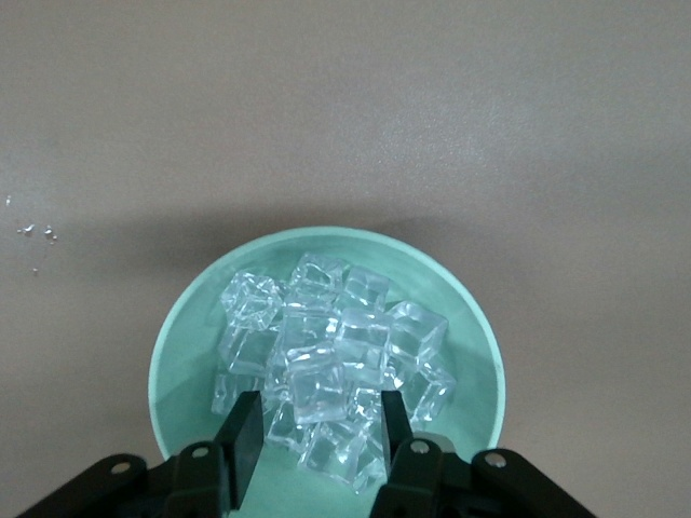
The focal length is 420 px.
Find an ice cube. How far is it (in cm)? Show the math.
Position in the image: (365, 288)
Edges: (343, 287), (385, 296)
Apparent span = √((385 − 343)² + (296 − 287)²) = 43 px
Real span ≈ 1.9 cm
Depth = focal length × real span / apparent span = 420 × 1.9 / 43 = 18.6 cm
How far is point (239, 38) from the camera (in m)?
0.19
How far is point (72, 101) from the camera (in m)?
0.19
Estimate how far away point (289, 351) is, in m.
0.18
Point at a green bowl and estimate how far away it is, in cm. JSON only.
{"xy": [284, 490], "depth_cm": 18.8}
